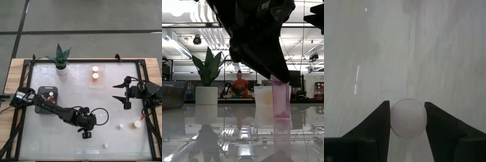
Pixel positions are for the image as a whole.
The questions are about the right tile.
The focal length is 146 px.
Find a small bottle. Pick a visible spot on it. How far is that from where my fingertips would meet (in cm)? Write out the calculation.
Where the fingertips would meet: pixel (408, 107), depth ~ 11.0 cm
Small bottle: pixel (407, 117), depth ~ 9.3 cm
Forward = object depth - fingertip depth = 9.3 - 11.0 = -1.7 cm
Right of the fingertips ~ -0.2 cm
Down from the fingertips ~ 0.3 cm
Total distance = sqrt(forward**2 + right**2 + down**2) = sqrt((-1.7)**2 + (-0.2)**2 + 0.3**2) = 1.7 cm
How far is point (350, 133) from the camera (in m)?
0.06
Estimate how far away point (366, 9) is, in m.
0.19
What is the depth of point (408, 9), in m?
0.19
